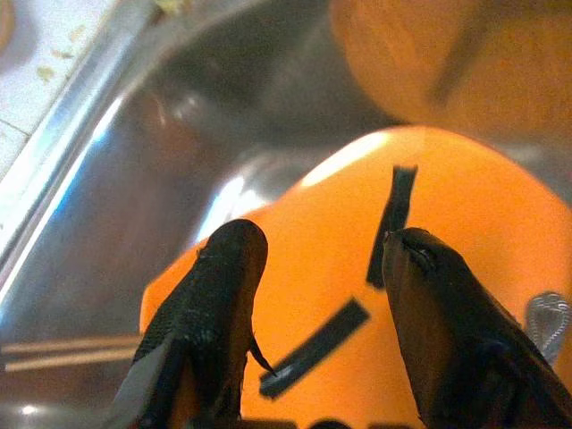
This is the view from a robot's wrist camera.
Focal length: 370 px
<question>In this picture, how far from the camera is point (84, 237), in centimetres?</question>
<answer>31.2cm from the camera.</answer>
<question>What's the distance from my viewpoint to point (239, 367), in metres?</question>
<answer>Around 0.068m.</answer>
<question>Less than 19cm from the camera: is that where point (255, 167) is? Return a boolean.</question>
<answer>False</answer>
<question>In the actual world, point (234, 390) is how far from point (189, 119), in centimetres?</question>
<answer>Just about 30.5cm.</answer>
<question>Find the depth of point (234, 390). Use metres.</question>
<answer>It's about 0.066m away.</answer>
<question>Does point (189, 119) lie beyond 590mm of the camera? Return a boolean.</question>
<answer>False</answer>
